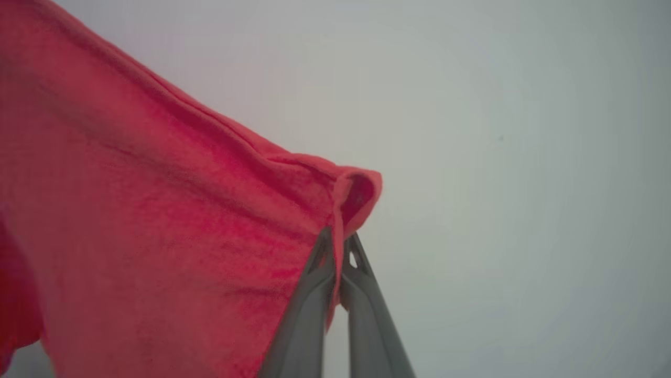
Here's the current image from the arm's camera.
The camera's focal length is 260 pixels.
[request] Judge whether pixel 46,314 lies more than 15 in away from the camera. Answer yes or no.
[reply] No
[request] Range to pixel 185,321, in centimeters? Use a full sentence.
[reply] The range from the camera to pixel 185,321 is 16.9 cm.
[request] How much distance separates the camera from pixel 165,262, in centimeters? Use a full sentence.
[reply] From the viewpoint of this photo, pixel 165,262 is 16.9 cm away.
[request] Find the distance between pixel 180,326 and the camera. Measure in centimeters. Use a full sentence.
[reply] The estimated depth of pixel 180,326 from the camera is 16.9 cm.
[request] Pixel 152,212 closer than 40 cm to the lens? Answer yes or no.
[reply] Yes
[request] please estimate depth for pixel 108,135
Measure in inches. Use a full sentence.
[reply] Pixel 108,135 has a depth from the camera of 6.5 in.
